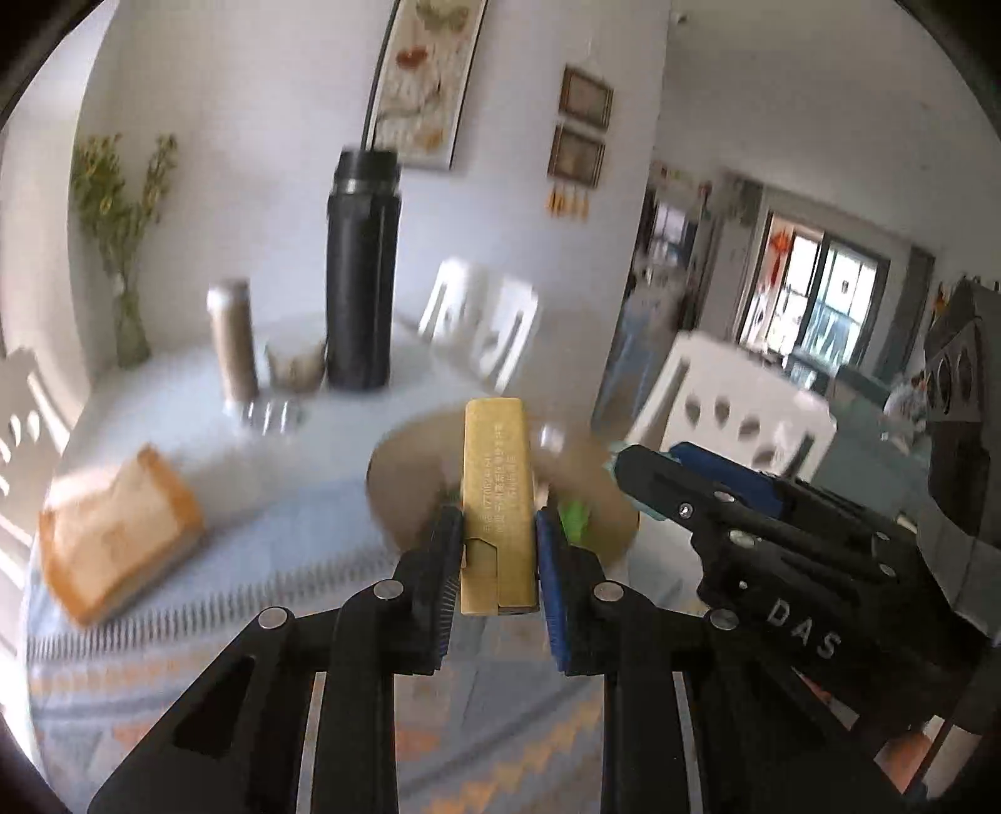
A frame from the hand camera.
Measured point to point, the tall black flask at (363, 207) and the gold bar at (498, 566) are 51.1 centimeters apart.
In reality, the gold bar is 2.3 centimeters wide.
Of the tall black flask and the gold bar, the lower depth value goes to the gold bar.
